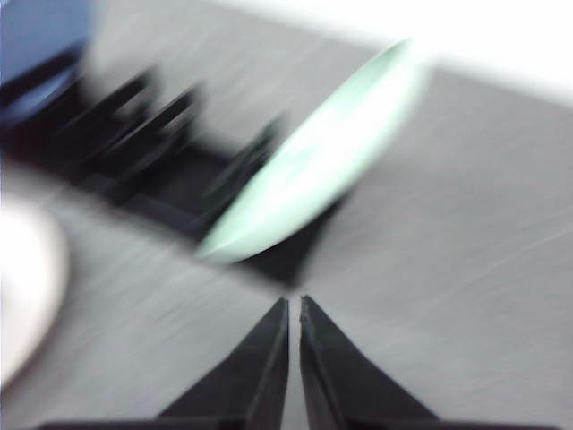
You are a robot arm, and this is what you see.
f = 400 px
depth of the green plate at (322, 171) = 207 mm
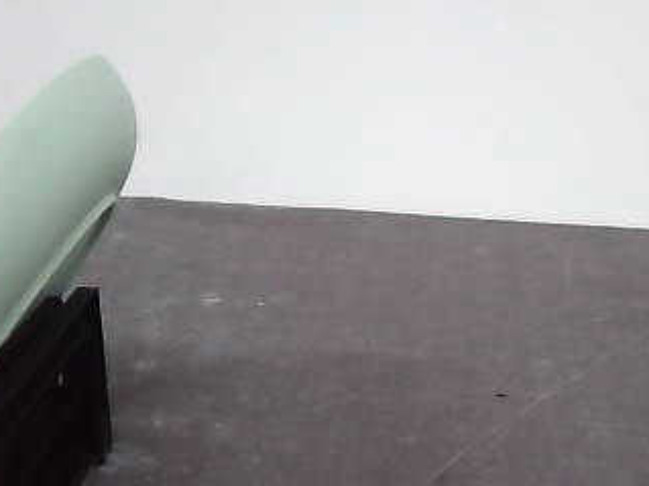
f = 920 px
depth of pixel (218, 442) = 422 mm
